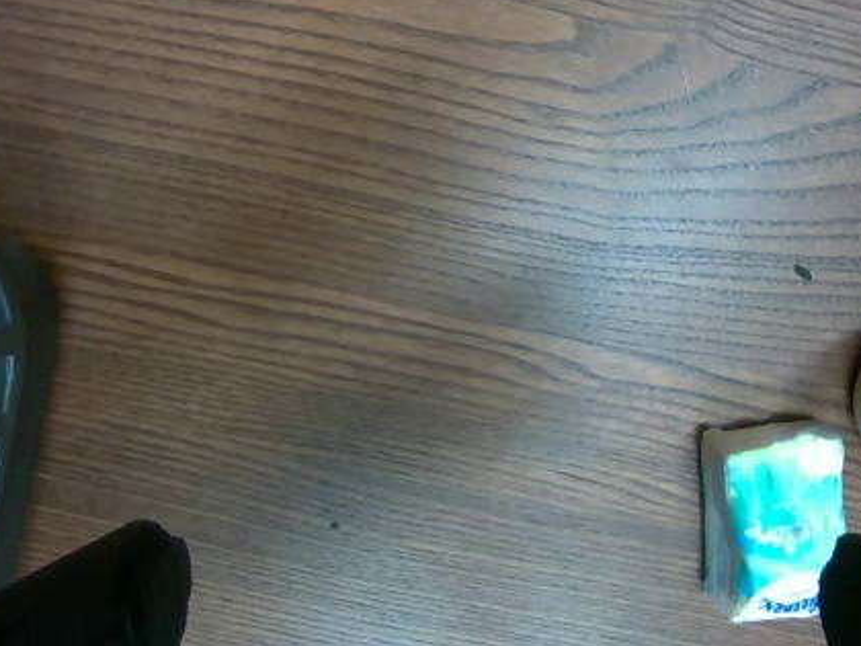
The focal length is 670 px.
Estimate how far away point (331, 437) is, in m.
0.273
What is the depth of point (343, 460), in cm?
27.5
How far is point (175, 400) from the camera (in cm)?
26.9
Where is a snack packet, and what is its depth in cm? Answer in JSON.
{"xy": [773, 466], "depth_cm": 25.1}
